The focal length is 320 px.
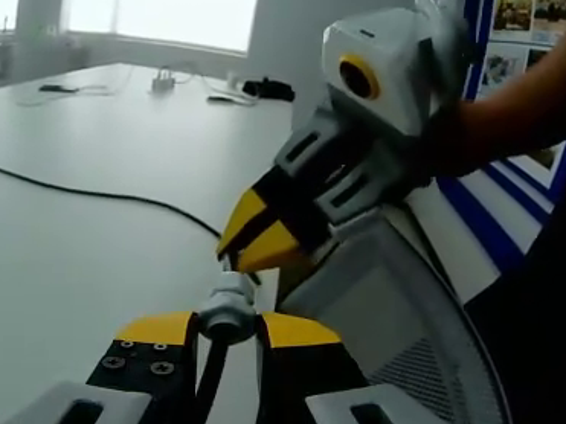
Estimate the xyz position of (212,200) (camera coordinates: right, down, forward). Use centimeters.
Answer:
(-12.8, -2.0, 58.0)

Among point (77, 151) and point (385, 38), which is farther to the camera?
point (77, 151)

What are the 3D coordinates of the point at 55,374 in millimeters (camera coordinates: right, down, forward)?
(-199, 164, 219)

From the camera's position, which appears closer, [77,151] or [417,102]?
[417,102]

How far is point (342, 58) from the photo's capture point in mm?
157

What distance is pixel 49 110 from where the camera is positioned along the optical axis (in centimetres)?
77.9

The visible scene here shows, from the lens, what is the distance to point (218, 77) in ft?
7.394

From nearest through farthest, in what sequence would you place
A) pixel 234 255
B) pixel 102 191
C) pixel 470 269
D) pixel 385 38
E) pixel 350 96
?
pixel 385 38 → pixel 350 96 → pixel 234 255 → pixel 102 191 → pixel 470 269

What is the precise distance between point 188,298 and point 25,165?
17.97 inches

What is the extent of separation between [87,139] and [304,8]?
6.323 ft

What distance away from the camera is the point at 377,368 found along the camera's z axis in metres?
0.252

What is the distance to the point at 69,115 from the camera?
78.3cm

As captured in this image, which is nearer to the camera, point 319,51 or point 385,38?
point 385,38

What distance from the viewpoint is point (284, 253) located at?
0.622ft

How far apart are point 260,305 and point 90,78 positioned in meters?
1.474

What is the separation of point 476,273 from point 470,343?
65.70 inches

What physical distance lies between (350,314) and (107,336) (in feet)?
0.812

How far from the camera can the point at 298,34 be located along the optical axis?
206.4 cm

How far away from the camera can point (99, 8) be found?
6.659 feet

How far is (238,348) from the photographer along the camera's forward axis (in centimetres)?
32.4

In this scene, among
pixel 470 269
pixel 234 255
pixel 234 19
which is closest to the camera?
pixel 234 255

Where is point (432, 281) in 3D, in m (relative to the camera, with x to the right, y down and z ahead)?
(0.125, 0.060, 0.244)

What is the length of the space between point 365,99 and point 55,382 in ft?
1.103
